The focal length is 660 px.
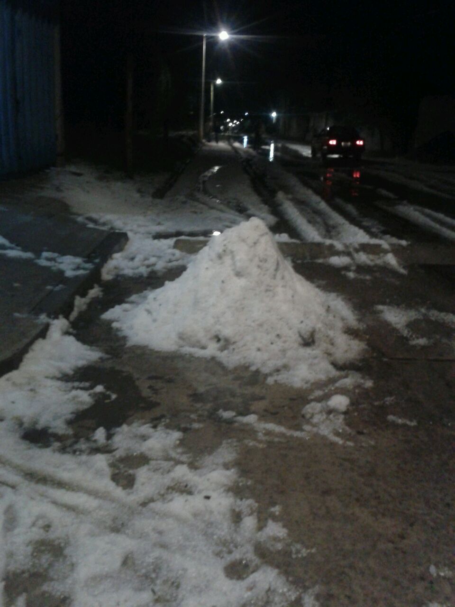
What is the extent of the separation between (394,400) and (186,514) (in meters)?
2.00

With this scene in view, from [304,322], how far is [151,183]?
12.6 metres

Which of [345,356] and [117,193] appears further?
[117,193]

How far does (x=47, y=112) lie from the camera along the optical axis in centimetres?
1434

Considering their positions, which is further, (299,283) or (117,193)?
(117,193)

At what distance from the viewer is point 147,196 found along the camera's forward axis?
14906 mm

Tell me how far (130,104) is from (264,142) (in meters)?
34.1

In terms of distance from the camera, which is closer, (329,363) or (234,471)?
(234,471)

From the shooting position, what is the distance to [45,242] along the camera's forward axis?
27.4ft

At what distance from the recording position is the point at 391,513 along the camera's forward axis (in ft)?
10.9

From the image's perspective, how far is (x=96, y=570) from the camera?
2818 millimetres

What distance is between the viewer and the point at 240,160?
96.6ft

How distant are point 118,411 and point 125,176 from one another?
45.8 feet

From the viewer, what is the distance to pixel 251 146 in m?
45.7

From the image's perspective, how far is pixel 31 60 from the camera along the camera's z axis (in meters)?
13.4

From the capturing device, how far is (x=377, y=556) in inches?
118

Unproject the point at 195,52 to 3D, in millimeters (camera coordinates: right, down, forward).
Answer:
(-2815, -22418, 59312)

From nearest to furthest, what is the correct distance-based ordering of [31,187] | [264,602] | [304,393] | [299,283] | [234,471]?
1. [264,602]
2. [234,471]
3. [304,393]
4. [299,283]
5. [31,187]

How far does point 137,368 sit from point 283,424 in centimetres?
139

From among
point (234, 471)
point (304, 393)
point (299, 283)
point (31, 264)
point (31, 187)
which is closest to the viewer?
point (234, 471)

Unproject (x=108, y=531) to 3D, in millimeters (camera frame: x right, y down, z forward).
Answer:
(-550, 1052, 3066)

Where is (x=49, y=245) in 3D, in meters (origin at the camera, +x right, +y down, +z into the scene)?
(-2.22, -0.72, 8.25)

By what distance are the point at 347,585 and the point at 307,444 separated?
1206 mm
